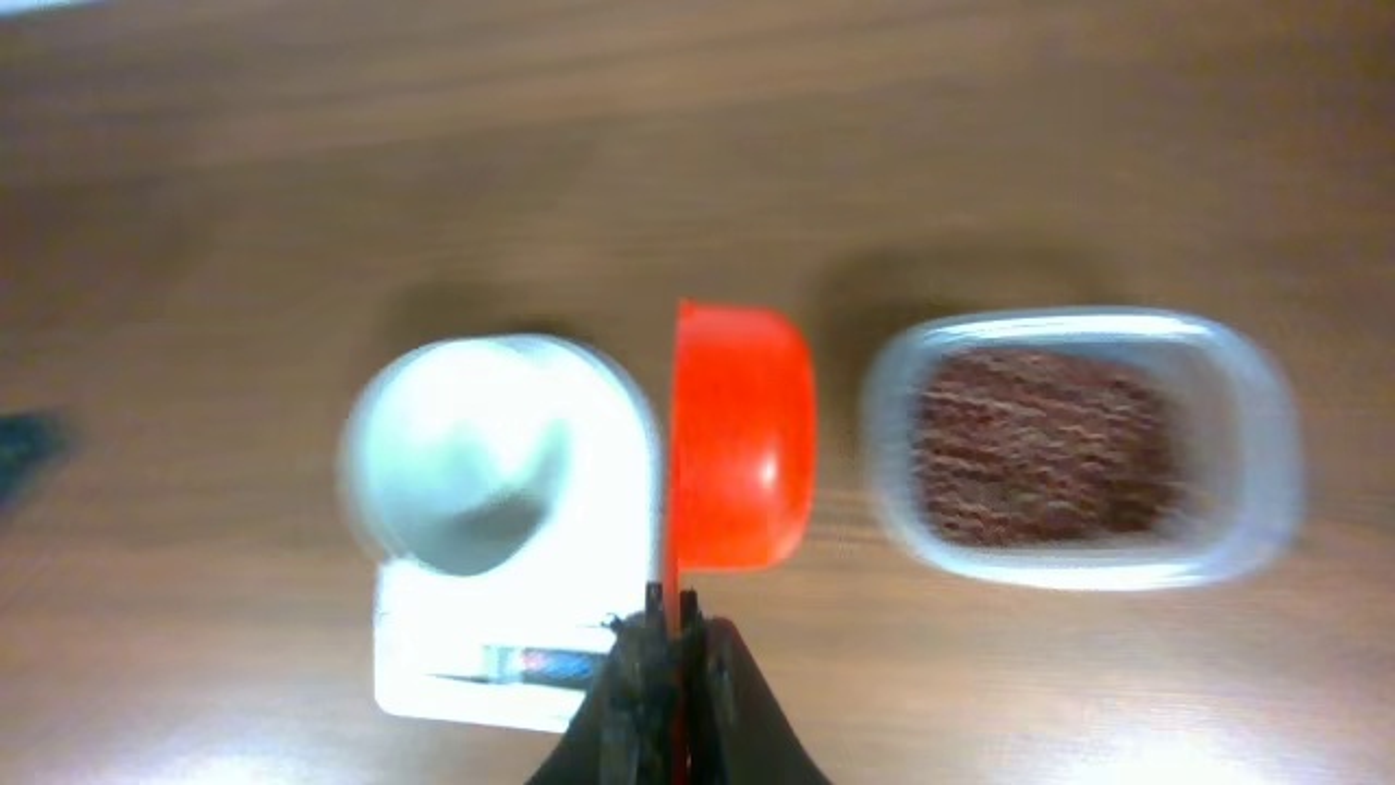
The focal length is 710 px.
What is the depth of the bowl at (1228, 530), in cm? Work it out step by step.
Physical size ≈ 12.4 cm
Edge pixels: (1082, 308), (1082, 587)
Size in the image = 587 - 308 = 279 px
Distance from the camera = focal length * physical size / size in the image = 710 * 12.4 / 279 = 31.6 cm
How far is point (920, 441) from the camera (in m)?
0.328
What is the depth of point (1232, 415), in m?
0.298
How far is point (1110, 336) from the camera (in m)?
0.321
